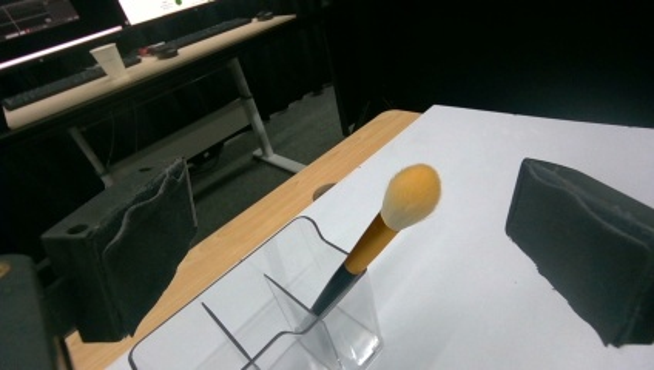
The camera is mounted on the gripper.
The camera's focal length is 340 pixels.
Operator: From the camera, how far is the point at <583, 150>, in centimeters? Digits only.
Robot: 38
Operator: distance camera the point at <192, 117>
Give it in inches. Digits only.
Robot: 69
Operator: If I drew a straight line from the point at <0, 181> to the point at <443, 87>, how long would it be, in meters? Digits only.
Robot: 1.75
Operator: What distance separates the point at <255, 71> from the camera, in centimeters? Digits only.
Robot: 222
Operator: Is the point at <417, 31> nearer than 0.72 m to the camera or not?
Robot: No.
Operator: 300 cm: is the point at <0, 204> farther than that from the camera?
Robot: No.
